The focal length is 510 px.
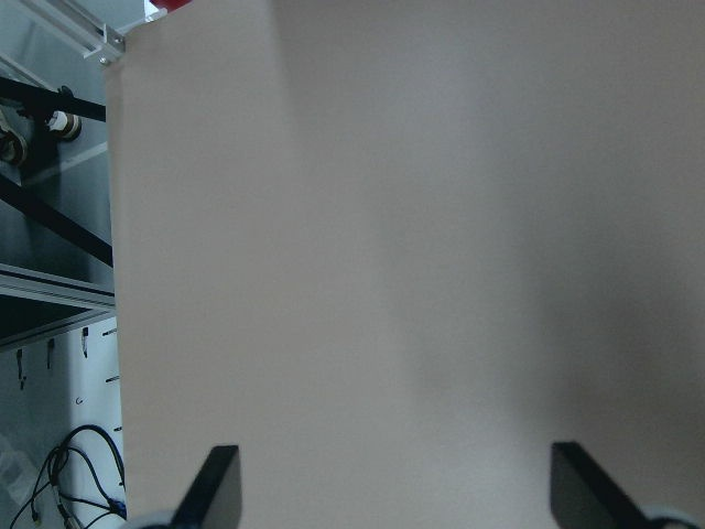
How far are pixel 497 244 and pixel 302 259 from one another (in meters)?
0.170

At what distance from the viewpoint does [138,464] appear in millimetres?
456

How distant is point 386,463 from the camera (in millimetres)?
380

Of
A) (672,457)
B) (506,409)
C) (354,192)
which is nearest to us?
(672,457)

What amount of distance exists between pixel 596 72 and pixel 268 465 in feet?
1.332

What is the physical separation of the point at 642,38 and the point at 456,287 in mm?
240

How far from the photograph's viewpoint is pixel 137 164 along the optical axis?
0.557 metres

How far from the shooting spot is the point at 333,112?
18.99 inches

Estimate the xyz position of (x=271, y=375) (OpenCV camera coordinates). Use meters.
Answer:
(-0.070, 0.092, 0.437)

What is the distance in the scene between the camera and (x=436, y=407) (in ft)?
1.243

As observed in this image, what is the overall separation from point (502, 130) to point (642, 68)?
0.109m

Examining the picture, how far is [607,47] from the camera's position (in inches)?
15.83

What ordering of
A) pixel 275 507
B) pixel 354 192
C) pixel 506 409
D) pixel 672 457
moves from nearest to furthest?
pixel 672 457 → pixel 506 409 → pixel 275 507 → pixel 354 192

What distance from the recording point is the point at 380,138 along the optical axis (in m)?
0.461

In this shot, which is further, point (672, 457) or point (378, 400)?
point (378, 400)

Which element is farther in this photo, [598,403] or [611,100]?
[611,100]

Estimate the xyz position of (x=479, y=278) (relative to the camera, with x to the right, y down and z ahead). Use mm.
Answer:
(98, 8, 396)

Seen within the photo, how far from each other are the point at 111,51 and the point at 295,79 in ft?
0.709

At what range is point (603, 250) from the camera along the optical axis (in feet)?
1.191

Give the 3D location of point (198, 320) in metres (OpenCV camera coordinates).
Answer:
(-0.144, 0.049, 0.480)

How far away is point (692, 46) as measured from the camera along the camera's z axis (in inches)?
14.91

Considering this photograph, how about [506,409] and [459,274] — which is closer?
[506,409]

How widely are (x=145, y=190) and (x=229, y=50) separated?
0.569 feet
